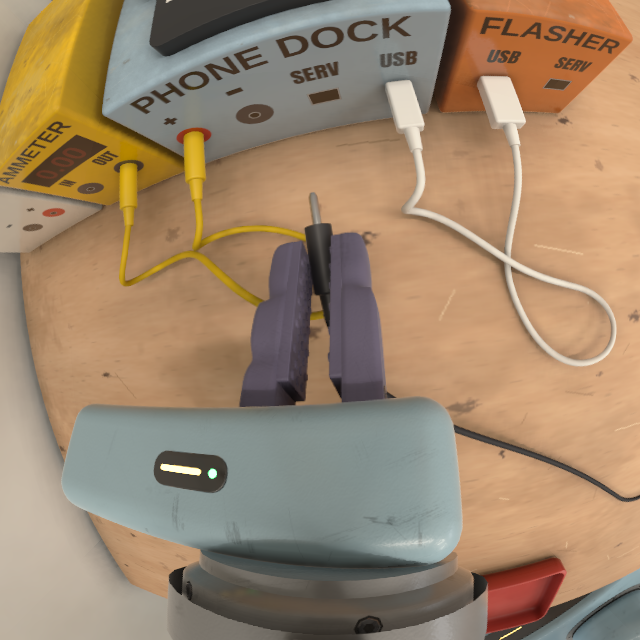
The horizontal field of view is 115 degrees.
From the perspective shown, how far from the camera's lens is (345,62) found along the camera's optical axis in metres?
0.10

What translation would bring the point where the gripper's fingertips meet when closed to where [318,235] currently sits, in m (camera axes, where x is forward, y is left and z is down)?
(-0.004, 0.006, -0.005)

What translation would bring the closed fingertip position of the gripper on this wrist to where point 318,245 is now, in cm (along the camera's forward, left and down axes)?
(-0.4, 0.6, -0.1)

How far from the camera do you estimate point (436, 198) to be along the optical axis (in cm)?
15.0

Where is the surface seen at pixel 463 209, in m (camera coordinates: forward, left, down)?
(0.148, -0.075, -0.058)

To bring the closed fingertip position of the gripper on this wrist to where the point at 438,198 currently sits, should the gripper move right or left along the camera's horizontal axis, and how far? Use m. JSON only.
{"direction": "right", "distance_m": 0.057}

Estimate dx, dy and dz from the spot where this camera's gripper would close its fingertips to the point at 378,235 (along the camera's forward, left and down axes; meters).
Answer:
(0.042, -0.025, -0.018)

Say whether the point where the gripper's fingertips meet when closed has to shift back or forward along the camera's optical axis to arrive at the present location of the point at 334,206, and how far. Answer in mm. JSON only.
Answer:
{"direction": "forward", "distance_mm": 45}

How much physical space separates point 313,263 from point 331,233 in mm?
13

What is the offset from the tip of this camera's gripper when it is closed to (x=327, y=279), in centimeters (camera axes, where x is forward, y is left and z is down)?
(-0.3, 0.2, 1.1)

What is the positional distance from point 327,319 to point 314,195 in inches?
1.86

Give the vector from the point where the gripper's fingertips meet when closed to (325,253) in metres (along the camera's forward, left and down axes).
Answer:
(-0.003, 0.003, 0.002)

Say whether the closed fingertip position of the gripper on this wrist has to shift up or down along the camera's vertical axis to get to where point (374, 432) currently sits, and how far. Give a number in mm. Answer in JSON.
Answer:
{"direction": "down", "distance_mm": 45}

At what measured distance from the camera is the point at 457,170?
14.5cm

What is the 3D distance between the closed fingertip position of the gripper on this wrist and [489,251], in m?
0.08

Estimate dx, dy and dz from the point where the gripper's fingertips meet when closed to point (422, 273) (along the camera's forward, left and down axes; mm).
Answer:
(40, -48, 2)

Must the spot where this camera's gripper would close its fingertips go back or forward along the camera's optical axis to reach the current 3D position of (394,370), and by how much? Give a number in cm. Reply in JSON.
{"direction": "forward", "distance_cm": 4.9}

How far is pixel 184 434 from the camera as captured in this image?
0.06 m

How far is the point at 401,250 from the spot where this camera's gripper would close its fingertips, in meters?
0.06
